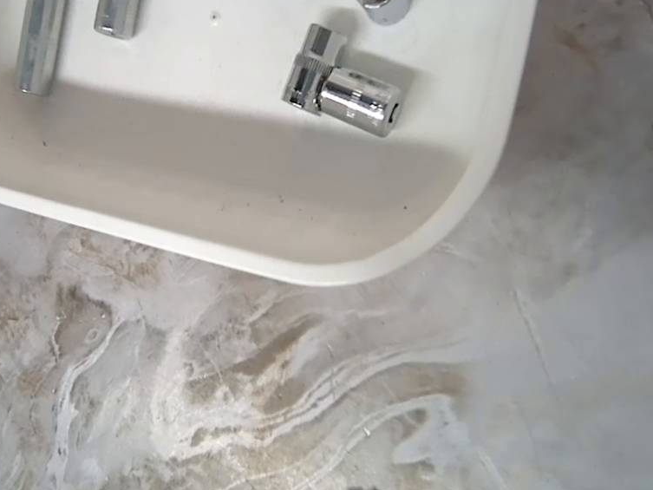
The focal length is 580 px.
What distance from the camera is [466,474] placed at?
21.9cm

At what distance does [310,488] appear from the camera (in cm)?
23.6

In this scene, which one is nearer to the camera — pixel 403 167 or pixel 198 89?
pixel 403 167

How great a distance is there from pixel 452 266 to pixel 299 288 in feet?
0.19

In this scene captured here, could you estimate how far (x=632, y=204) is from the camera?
201mm

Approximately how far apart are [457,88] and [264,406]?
0.448 feet

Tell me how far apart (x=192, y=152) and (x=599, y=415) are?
17.2cm

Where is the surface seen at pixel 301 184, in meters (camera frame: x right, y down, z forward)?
(-0.011, -0.023, 0.229)

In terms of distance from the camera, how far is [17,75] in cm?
25.2

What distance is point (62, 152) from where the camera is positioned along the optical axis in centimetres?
26.2

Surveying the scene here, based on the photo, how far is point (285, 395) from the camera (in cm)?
23.8

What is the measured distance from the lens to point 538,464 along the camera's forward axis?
21.3 centimetres

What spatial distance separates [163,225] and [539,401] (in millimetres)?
136

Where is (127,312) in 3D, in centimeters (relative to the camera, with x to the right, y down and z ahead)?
(-9.1, 2.8, 25.8)

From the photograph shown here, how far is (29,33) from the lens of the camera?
250 mm

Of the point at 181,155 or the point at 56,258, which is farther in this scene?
the point at 56,258

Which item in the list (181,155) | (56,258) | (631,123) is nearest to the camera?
(631,123)

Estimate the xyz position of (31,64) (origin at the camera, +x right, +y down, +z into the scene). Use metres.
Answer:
(-0.139, -0.079, 0.252)

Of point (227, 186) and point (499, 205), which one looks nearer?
point (499, 205)

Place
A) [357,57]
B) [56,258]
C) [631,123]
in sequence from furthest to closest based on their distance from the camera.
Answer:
[56,258], [357,57], [631,123]

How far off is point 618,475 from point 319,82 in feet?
0.51

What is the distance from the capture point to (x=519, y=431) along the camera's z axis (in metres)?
0.21

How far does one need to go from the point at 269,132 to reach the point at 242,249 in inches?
3.07
